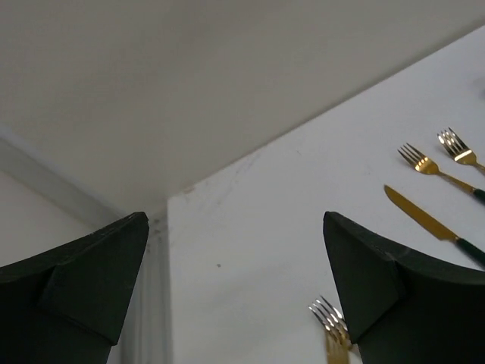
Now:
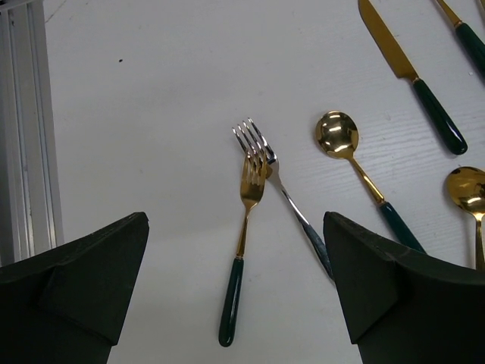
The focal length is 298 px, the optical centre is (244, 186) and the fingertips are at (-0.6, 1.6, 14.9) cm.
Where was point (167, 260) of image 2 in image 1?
out of view
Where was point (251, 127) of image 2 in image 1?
[324, 302]
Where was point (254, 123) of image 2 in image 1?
[325, 299]
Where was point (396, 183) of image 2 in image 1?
out of view
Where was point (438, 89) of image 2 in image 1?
[482, 243]
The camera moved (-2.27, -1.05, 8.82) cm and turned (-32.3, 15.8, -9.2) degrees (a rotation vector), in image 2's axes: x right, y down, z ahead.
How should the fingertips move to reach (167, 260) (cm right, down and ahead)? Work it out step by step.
In image 1: out of view, so can't triangulate
Estimated depth ~ 30.5 cm
Right of the camera = (x - centre x) * depth / focal length = (167 - 244) * 30.5 / 298 = -7.9 cm
Down from the camera = (y - centre y) * depth / focal length = (260 - 186) * 30.5 / 298 = 7.6 cm
Offset = (right, down, depth) - fingertips = (-7.9, 7.6, 30.5) - (-0.6, 1.6, 14.9) = (-7.3, 6.0, 15.6) cm
Between the fingers? no
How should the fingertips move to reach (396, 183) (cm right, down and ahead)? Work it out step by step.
In image 1: out of view, so can't triangulate
Estimated depth ~ 28.3 cm
Right of the camera ~ 14.6 cm
Down from the camera ~ -0.3 cm
Offset = (right, down, depth) - fingertips = (14.6, -0.3, 28.3) - (-0.6, 1.6, 14.9) = (15.2, -1.9, 13.4) cm
Between the fingers? no
